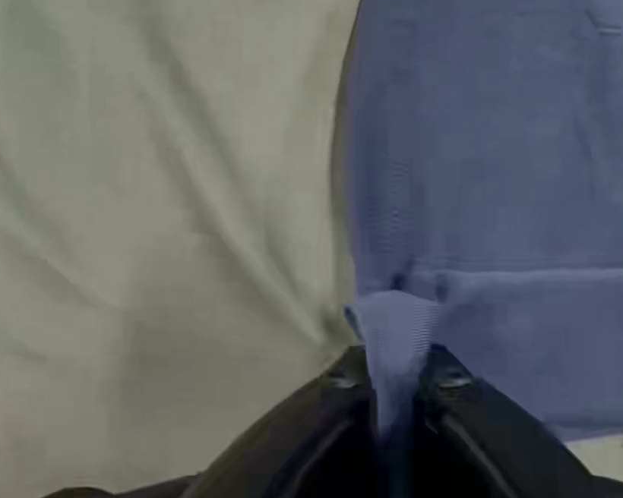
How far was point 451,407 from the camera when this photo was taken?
81 mm

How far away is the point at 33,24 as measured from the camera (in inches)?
6.71

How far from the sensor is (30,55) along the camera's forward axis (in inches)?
6.70

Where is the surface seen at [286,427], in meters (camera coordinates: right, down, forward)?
(-0.006, 0.035, 0.083)

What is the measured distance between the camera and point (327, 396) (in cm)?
9.0

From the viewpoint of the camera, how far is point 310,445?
0.254ft

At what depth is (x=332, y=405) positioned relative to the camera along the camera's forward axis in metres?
0.087

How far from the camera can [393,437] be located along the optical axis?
9.5cm

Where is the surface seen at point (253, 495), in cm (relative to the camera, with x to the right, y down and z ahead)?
(-1.1, 4.2, 6.7)

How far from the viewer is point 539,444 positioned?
68 mm

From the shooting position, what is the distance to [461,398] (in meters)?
0.083

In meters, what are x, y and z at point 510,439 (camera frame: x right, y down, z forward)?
(0.034, 0.037, 0.071)
